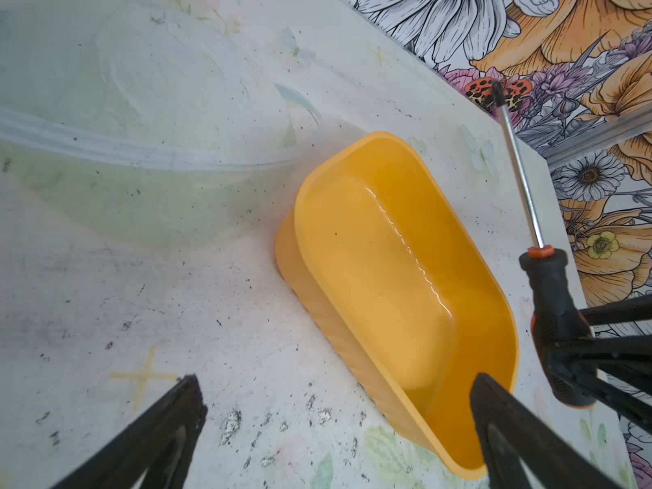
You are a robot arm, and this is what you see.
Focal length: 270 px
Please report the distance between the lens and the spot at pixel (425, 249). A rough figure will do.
Looks like 30 centimeters.
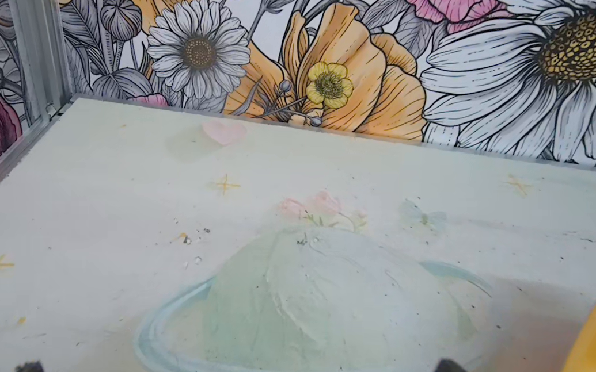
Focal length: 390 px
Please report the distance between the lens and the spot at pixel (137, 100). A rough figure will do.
Looks like 50 centimeters.
